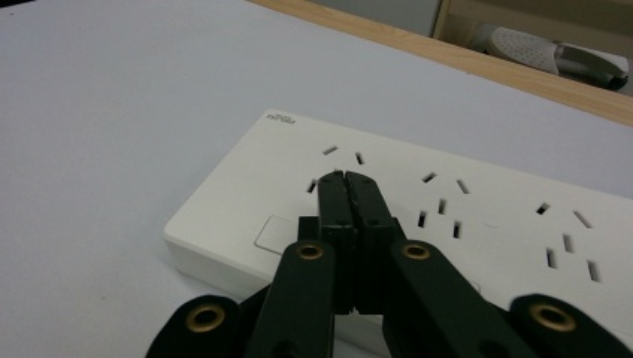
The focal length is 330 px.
- whats closer to the camera the surface at column 412, row 282 or the surface at column 468, row 163
- The surface at column 412, row 282.
- What's the distance to the surface at column 485, row 105 from the camera position?
- Roughly 21.9 cm.
- For this image, determine the depth of the surface at column 436, row 139.
- Roughly 19.2 cm.
- In three-dimensional space, how far apart are the surface at column 412, row 282 and the surface at column 391, row 331?
- Roughly 2.0 cm.
- Can you measure the surface at column 390, row 270 to the surface at column 485, row 105?
- Roughly 19.3 cm.
